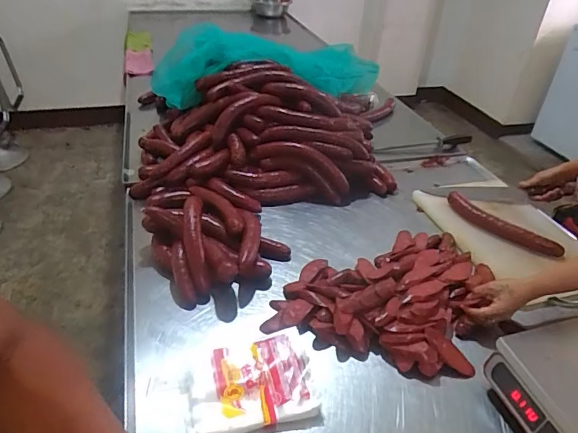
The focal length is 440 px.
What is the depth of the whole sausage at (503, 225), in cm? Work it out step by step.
Edges: (447, 199), (561, 257)
Real span ≈ 32.2 cm
Span in pixels = √((561 − 447)² + (257 − 199)²) = 128 px
Depth = focal length × real span / span in pixels = 440 × 32.2 / 128 = 110.7 cm
